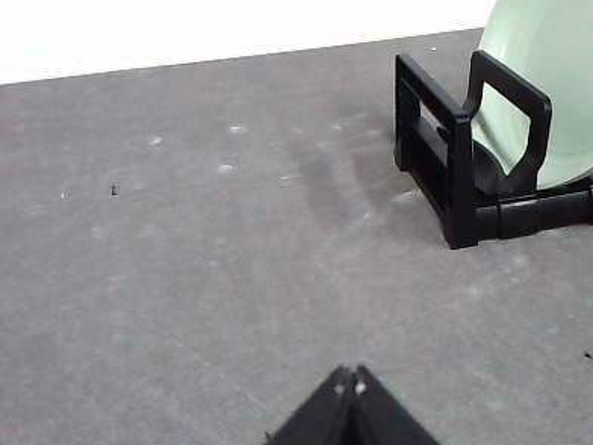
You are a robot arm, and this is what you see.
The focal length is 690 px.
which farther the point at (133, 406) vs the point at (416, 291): The point at (416, 291).
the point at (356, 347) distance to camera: 12 inches.
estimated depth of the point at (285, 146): 21 inches.
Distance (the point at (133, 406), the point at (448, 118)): 8 inches.
